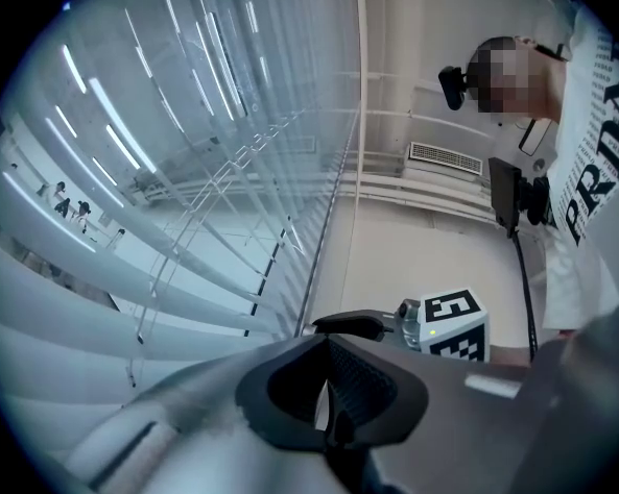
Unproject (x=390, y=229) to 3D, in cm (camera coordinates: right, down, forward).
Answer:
(101.0, -22.0, 180.8)

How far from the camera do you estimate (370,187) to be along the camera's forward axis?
165.4 cm

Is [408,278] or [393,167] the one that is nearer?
[408,278]

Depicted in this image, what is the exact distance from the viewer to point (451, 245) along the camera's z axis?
1.626 m

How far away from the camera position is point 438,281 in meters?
1.403

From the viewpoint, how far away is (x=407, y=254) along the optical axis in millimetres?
1611

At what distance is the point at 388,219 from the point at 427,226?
57.3 cm

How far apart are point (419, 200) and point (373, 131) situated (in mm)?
1046

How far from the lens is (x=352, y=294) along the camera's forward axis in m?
1.434

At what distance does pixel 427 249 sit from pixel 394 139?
1464 mm

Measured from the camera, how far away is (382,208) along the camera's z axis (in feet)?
6.610

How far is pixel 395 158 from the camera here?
168.5 centimetres

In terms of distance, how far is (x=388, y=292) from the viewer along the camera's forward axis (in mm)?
1411

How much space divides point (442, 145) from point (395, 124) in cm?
68.9

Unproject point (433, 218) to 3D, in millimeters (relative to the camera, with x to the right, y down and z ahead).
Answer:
(1788, -430, 1882)

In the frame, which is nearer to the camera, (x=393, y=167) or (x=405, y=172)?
(x=405, y=172)

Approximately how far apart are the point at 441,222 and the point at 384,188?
3.567 ft

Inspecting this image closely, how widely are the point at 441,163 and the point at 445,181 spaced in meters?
0.261

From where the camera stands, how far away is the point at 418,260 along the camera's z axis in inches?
61.59

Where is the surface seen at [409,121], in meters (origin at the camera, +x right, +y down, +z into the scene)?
(1.152, -1.505, 1.363)
